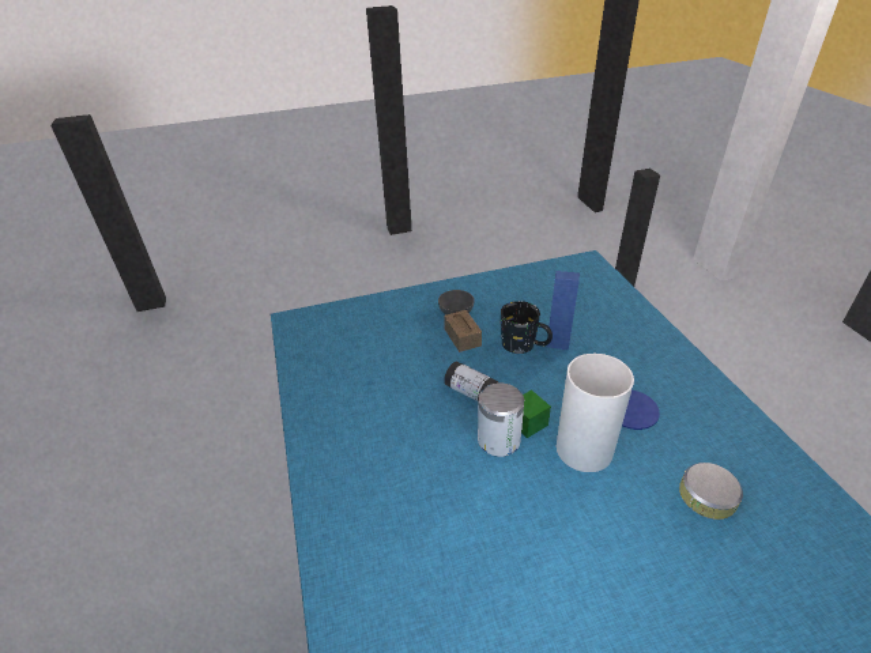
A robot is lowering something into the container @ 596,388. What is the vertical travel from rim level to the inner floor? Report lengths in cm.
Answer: About 17 cm.
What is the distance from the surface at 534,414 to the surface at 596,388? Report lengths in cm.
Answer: About 11 cm.
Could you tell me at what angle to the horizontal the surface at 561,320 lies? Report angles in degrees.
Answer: About 90°.
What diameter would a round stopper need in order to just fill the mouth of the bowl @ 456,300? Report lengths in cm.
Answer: About 8 cm.
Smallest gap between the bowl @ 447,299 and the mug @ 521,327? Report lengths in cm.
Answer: About 9 cm.
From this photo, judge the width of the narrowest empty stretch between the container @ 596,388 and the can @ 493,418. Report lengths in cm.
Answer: About 6 cm.
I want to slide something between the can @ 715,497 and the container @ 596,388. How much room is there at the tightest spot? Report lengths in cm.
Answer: About 11 cm.
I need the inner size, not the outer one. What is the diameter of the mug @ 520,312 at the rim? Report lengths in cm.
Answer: About 7 cm.
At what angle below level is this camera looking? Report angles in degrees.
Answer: About 39°.
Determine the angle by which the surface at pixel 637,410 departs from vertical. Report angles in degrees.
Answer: About 90°.
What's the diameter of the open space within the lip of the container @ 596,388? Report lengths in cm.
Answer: About 9 cm.
